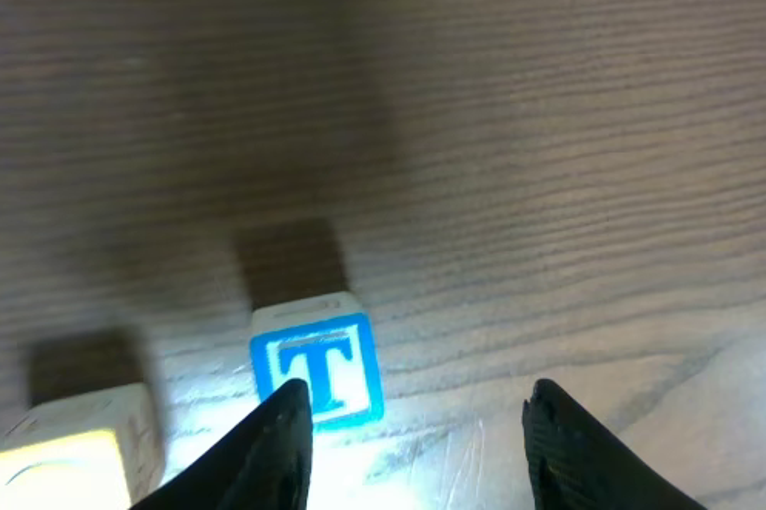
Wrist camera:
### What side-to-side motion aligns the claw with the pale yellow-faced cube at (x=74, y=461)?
0.07 m left, more or less.

